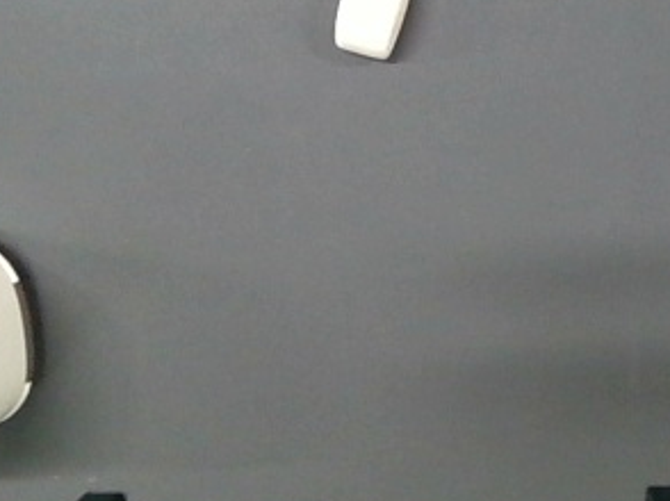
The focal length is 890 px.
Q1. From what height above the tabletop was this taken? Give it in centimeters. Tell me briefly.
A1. The camera is at 56.4 cm.

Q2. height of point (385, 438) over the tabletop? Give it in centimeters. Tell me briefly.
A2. It's 0.0 cm up.

